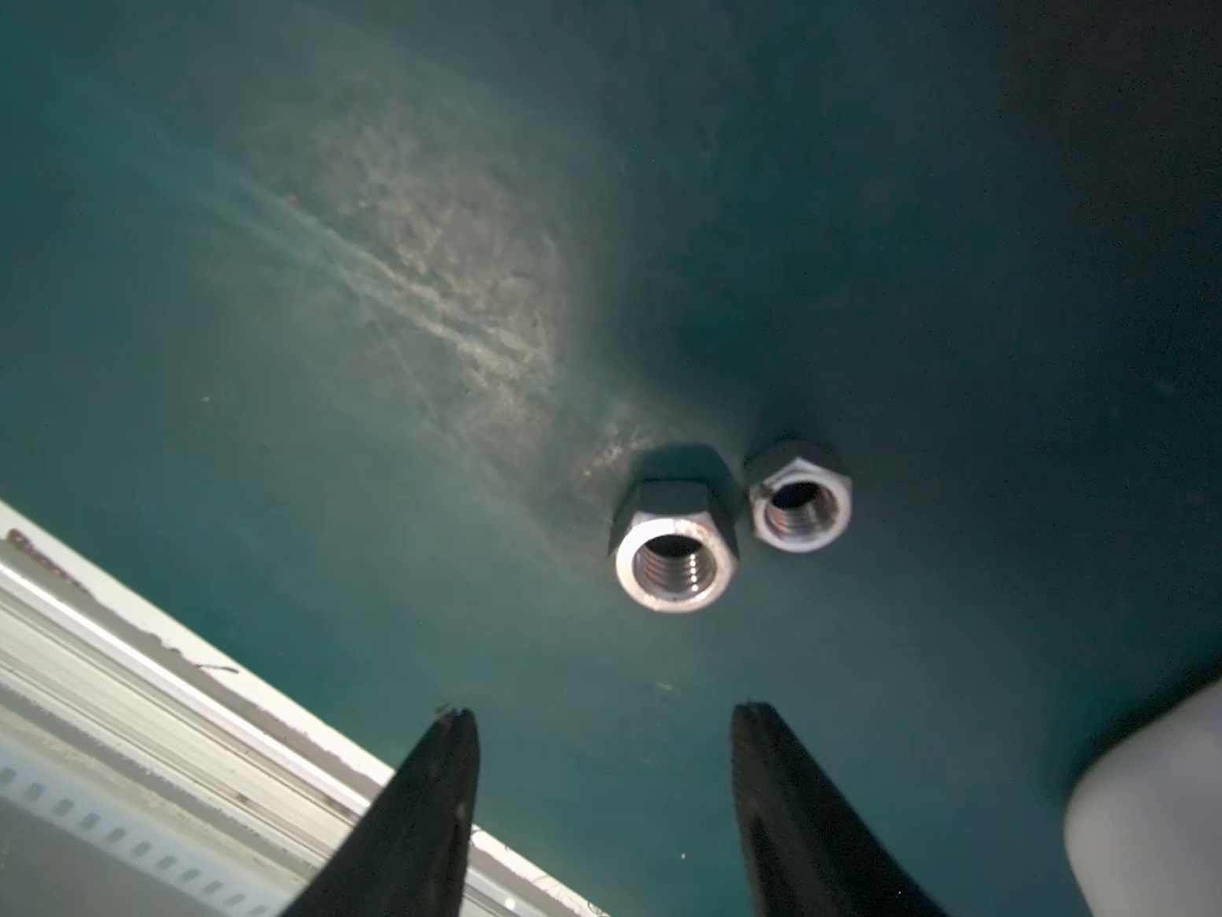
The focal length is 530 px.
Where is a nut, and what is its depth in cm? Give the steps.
Pixel: (674, 527)
Edge pixels: (674, 481), (674, 612)
Apparent size = 612 - 481 = 131 px
Actual size ≈ 2.6 cm
Distance from the camera = focal length * actual size / apparent size = 530 * 2.6 / 131 = 10.5 cm
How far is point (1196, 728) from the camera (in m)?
0.115
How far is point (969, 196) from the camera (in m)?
0.081
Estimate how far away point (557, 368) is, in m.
0.101
